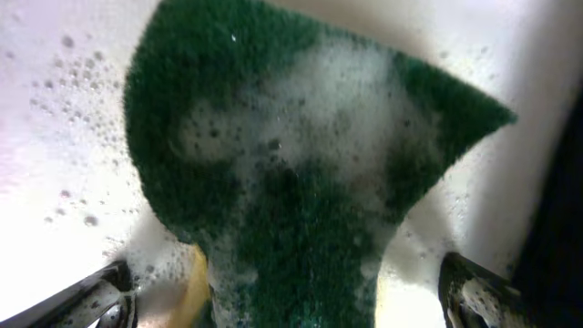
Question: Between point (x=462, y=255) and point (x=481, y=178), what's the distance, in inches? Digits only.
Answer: 1.0

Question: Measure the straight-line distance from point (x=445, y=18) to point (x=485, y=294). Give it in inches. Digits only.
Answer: 2.8

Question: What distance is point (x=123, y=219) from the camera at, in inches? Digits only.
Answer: 3.3

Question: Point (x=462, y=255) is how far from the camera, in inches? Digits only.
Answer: 3.6

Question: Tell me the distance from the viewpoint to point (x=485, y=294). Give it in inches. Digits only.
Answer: 2.8

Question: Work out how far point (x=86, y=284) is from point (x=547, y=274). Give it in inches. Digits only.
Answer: 5.1

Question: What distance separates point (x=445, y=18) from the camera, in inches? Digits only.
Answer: 3.0

